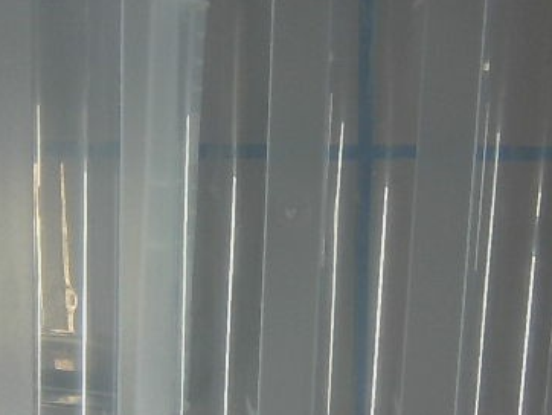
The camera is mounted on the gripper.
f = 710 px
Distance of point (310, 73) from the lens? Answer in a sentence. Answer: That's 46.7 cm.
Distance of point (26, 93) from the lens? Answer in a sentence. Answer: That's 47.4 cm.
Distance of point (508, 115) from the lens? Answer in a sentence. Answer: That's 45.8 cm.
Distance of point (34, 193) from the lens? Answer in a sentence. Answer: That's 48.2 cm.
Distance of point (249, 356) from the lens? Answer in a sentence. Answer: That's 49.6 cm.
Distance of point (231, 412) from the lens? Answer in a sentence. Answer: That's 50.3 cm.
